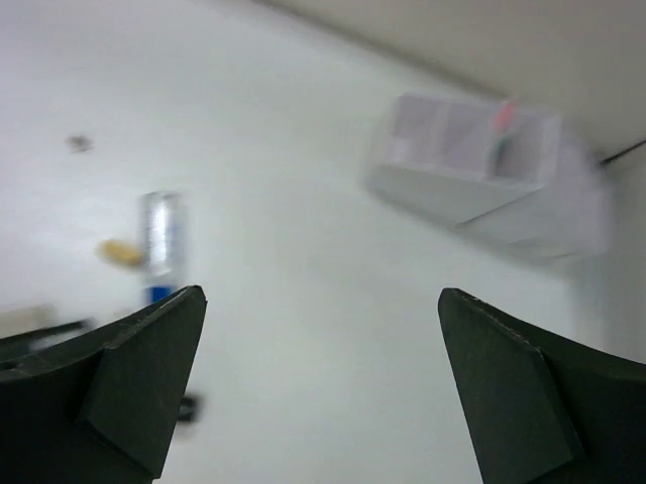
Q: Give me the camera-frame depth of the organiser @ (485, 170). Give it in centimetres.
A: 40.6 centimetres
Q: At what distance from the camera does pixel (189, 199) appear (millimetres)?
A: 413 millimetres
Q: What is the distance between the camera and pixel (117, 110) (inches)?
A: 16.3 inches
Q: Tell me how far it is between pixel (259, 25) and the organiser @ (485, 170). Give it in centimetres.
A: 32.7 centimetres
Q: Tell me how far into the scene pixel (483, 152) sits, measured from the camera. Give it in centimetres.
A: 41.3 centimetres
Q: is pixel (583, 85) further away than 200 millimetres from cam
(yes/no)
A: yes
